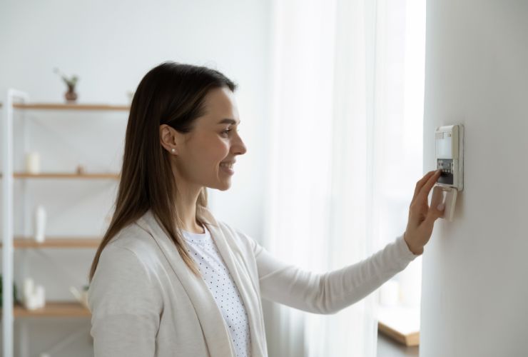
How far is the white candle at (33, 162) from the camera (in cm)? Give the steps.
Endpoints: (33, 151), (32, 174)
Real size ≈ 13.1 cm
Size in pixels = sqrt((33 - 32)^2 + (174 - 151)^2) = 23 px
Focal length ≈ 560 px
Depth = focal length * real size / size in pixels = 560 * 13.1 / 23 = 319.0 cm
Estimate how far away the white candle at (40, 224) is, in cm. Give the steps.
Endpoints: (40, 205), (39, 243)
Real size ≈ 22.0 cm
Size in pixels = sqrt((40 - 39)^2 + (243 - 205)^2) = 38 px
Depth = focal length * real size / size in pixels = 560 * 22.0 / 38 = 324.2 cm
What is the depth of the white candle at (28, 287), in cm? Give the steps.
Endpoints: (28, 277), (28, 298)
Real size ≈ 11.9 cm
Size in pixels = 298 - 277 = 21 px
Depth = focal length * real size / size in pixels = 560 * 11.9 / 21 = 317.3 cm
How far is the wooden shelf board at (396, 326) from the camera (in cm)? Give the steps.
Endpoints: (378, 326), (420, 326)
Real size ≈ 12.8 cm
Size in pixels = 420 - 378 = 42 px
Depth = focal length * real size / size in pixels = 560 * 12.8 / 42 = 170.7 cm
